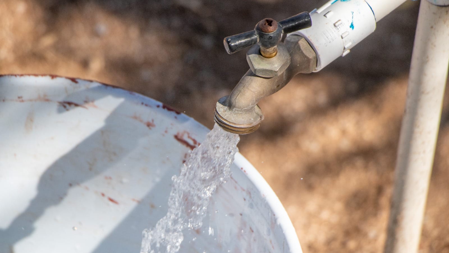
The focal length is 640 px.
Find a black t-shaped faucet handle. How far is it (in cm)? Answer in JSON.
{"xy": [267, 33], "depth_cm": 37.1}
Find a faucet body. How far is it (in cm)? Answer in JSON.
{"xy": [262, 87], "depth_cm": 40.2}
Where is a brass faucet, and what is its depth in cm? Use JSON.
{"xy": [264, 70], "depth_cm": 39.0}
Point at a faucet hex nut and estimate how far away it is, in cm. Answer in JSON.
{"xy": [268, 63], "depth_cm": 39.1}
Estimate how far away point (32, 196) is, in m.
0.541
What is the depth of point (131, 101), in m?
0.482
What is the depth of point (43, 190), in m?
0.540
